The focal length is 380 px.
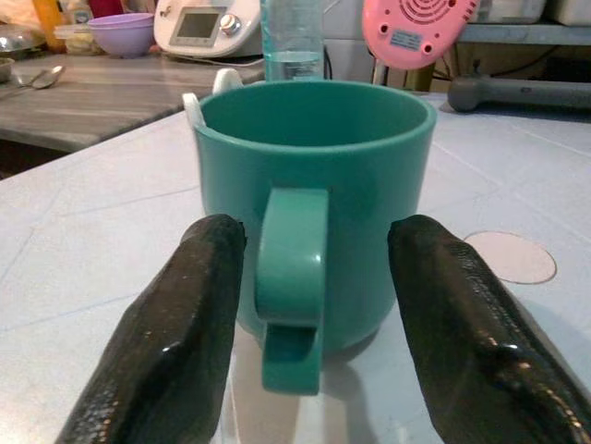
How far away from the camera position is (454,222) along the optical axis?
0.779 ft

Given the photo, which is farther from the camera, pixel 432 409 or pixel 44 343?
pixel 44 343

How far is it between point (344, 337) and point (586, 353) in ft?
0.323

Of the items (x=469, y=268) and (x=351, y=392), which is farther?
(x=351, y=392)

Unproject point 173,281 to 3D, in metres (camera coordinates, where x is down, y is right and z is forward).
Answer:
(0.011, -0.021, 0.066)

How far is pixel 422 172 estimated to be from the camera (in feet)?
0.419

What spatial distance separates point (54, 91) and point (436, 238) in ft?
2.260

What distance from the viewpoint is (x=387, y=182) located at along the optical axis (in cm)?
10.9

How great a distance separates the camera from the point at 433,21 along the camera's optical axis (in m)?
0.448

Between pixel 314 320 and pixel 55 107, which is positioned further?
pixel 55 107

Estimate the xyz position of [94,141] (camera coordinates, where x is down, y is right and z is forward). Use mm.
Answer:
(-80, -211, 396)

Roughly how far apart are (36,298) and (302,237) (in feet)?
0.557

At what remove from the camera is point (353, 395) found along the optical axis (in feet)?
0.450

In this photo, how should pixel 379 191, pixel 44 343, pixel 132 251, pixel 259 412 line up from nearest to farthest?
1. pixel 379 191
2. pixel 259 412
3. pixel 44 343
4. pixel 132 251

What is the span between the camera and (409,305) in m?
0.082

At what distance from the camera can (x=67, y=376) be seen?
0.147 meters

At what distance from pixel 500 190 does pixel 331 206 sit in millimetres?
219

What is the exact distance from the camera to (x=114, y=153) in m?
0.360

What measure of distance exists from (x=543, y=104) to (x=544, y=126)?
0.097 ft

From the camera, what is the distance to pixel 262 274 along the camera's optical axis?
0.077 metres

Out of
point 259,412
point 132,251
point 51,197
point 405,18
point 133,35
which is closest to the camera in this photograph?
point 259,412

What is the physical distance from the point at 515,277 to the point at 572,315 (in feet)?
0.096

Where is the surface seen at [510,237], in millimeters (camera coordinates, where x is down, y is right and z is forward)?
(12, 129, 222)
